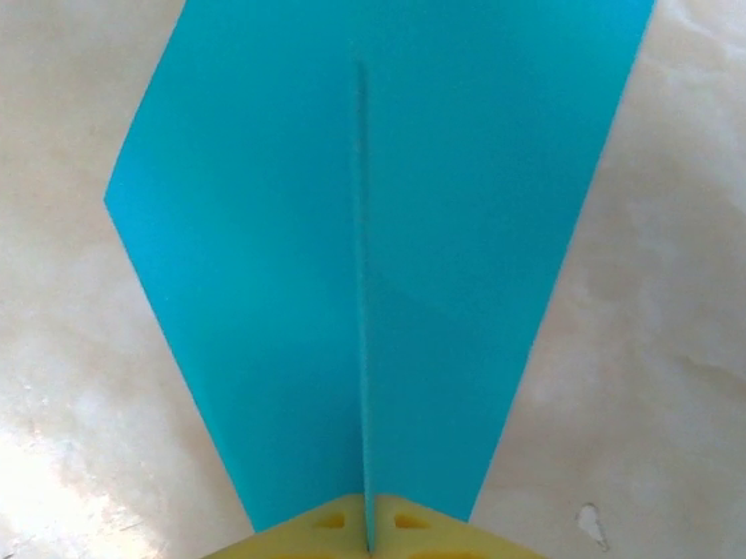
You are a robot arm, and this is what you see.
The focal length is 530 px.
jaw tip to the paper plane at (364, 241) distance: 0.057 m
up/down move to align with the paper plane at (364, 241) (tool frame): 0.039 m up
